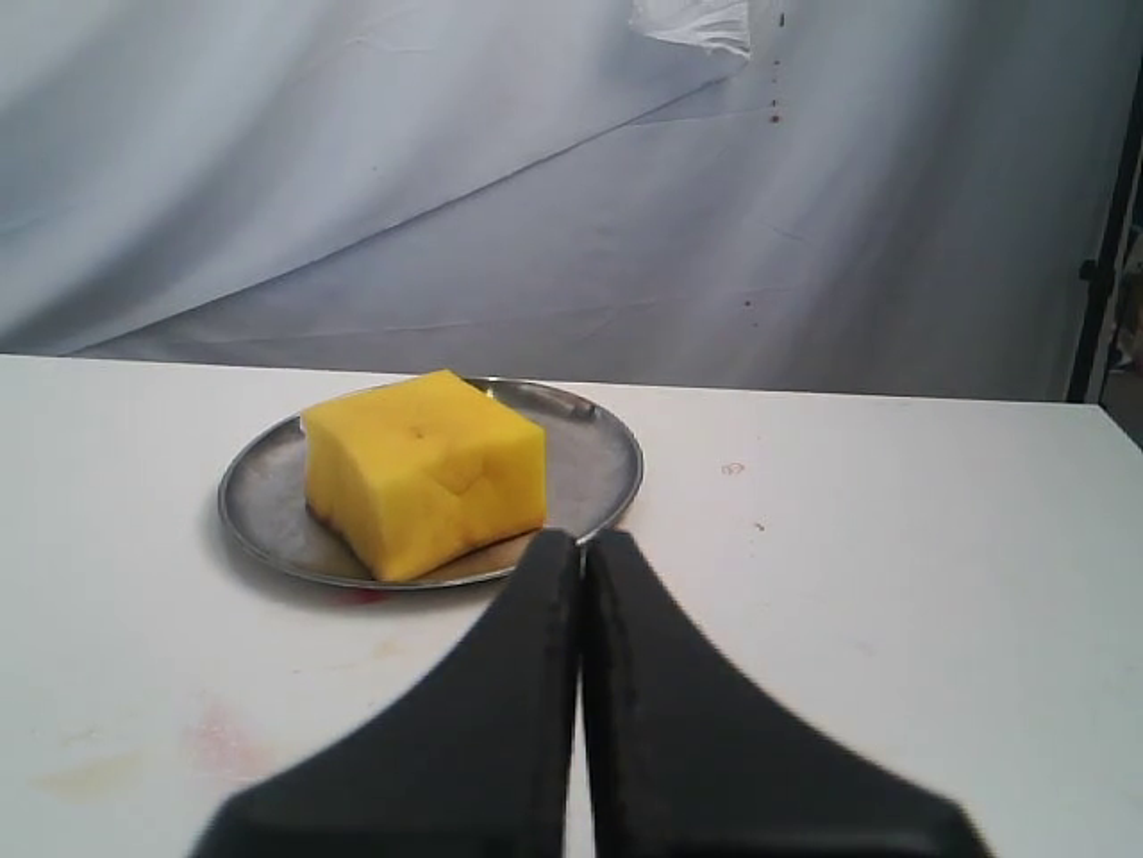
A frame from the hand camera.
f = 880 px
The yellow sponge at x=422, y=469 is approximately 14.5 cm in width.
Along the camera's viewing axis, the silver plate at x=593, y=451 is 58.9 cm out.
A string stretched from the yellow sponge at x=422, y=469 to the silver plate at x=593, y=451 would measure 15.6 cm.
